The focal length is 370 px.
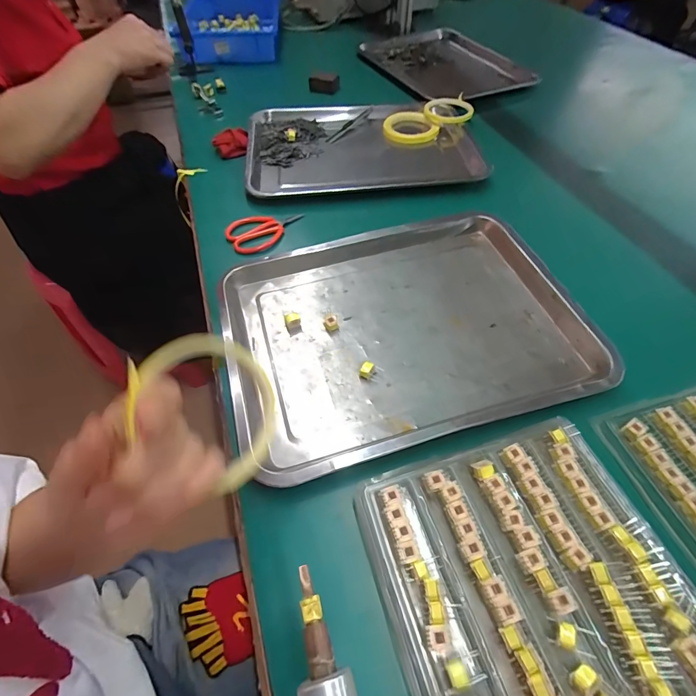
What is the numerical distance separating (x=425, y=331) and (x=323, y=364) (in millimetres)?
125

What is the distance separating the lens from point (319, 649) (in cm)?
16.5

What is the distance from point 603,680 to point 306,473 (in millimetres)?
234

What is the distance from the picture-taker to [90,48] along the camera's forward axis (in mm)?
552

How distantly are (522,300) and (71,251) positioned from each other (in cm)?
82.2

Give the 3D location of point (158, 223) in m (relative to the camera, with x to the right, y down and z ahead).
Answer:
(-0.370, -0.243, 0.721)

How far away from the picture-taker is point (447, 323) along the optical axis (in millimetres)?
431

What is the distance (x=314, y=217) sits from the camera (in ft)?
1.86

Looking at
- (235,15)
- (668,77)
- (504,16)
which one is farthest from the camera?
(504,16)

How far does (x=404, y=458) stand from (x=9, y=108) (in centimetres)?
70.8

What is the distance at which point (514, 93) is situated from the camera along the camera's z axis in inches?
30.49

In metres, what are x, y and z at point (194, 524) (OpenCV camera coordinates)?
(-0.229, 0.264, 0.550)

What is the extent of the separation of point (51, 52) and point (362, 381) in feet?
2.67

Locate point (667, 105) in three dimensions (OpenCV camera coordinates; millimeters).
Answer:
(679, -515, 784)

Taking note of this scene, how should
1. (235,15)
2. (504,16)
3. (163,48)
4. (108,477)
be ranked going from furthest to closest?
(504,16), (235,15), (163,48), (108,477)

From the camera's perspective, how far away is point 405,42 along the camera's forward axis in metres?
0.89

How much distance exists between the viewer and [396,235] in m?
0.49

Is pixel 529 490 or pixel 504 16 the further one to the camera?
pixel 504 16

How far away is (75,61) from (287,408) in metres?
0.63

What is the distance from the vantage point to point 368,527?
0.29 meters

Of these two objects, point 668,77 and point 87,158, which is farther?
point 668,77

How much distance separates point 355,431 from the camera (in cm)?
34.9

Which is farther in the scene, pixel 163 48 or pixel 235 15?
pixel 235 15
